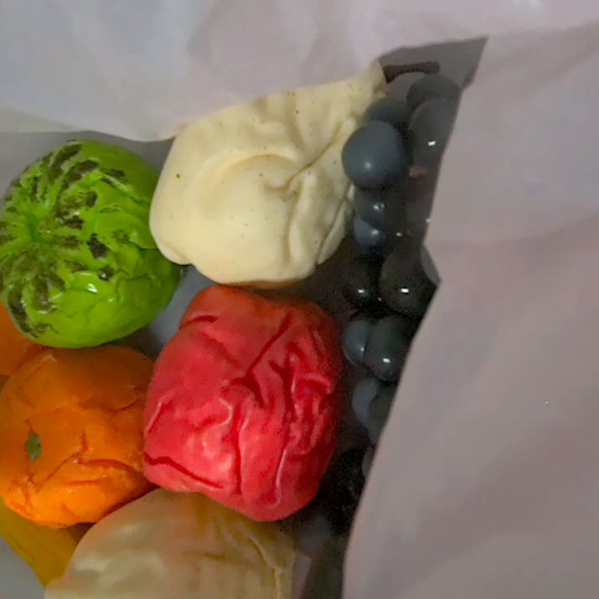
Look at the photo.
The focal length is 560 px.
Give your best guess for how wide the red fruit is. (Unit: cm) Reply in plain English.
The red fruit has a width of 5.9 centimeters.
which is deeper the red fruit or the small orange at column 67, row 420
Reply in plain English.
Between the red fruit and the small orange at column 67, row 420, the greater distance from the camera belongs to the small orange.
